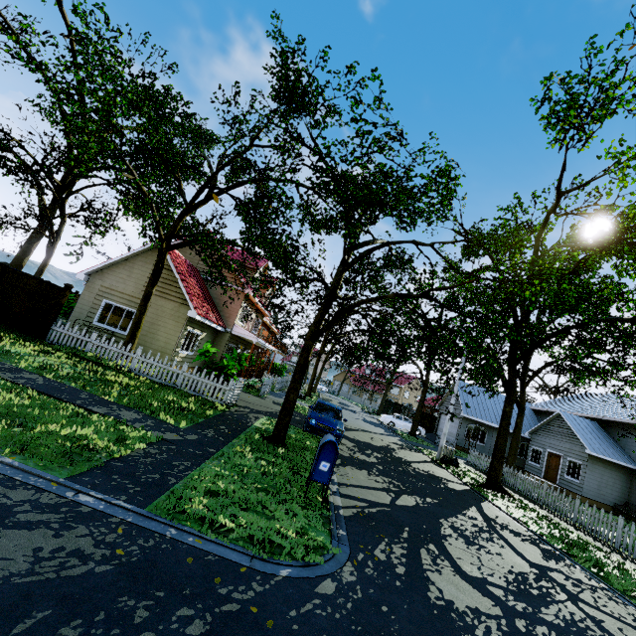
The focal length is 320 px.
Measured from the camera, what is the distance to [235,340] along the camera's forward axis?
23.6m

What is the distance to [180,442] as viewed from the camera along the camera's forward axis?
24.2 ft

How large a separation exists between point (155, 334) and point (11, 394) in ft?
34.3

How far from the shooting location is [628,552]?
1127 cm

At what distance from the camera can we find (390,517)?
7.32 meters

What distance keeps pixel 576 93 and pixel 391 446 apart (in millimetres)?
17435

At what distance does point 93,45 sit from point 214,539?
27727 millimetres

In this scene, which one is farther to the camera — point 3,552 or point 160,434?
point 160,434

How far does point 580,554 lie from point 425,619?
27.9 feet

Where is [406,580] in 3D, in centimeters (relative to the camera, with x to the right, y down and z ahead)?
(136, 403, 488)

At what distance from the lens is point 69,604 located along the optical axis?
2709mm

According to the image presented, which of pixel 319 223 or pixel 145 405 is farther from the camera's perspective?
pixel 319 223

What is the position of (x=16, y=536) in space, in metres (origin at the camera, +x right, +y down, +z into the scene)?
(-3.07, 2.22, 3.23)

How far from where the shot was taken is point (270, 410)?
16062 mm

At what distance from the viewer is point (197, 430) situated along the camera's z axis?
8.67 meters

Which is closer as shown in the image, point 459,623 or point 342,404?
point 459,623

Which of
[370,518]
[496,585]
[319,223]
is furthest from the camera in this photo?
[319,223]

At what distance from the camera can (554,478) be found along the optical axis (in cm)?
2398

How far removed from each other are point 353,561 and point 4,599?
13.6ft

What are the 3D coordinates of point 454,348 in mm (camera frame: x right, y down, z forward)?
(3897, 865, 9070)

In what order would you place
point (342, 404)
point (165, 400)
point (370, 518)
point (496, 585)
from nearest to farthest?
point (496, 585)
point (370, 518)
point (165, 400)
point (342, 404)

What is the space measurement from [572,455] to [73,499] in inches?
1166

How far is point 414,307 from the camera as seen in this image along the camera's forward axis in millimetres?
20594
